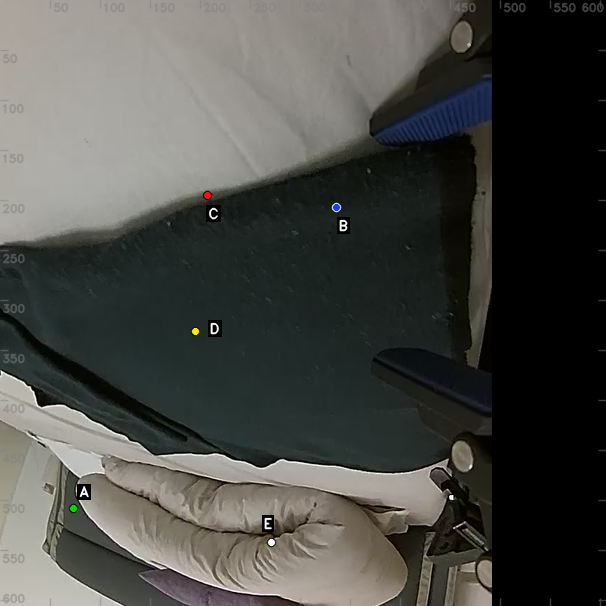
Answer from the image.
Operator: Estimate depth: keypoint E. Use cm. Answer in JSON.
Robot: {"estimate_cm": 87.3}
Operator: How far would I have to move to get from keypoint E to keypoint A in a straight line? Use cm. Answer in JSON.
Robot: {"estimate_cm": 154.1}
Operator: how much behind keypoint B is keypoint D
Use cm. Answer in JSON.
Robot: {"estimate_cm": 9.7}
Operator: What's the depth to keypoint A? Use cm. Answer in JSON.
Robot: {"estimate_cm": 194.7}
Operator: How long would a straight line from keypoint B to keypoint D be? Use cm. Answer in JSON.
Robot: {"estimate_cm": 11.7}
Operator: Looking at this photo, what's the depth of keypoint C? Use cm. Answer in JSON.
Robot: {"estimate_cm": 13.0}
